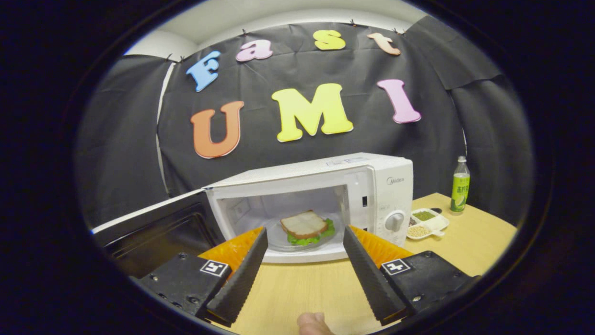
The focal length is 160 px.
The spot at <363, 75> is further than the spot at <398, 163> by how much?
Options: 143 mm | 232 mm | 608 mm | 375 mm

375 mm

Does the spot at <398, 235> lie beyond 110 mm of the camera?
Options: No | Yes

Yes

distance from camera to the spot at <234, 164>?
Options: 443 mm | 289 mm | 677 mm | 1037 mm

677 mm

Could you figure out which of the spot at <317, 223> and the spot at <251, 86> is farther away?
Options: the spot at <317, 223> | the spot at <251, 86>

the spot at <251, 86>

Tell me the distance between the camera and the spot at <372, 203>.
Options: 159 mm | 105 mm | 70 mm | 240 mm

240 mm

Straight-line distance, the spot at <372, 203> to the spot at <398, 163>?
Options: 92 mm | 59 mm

92 mm

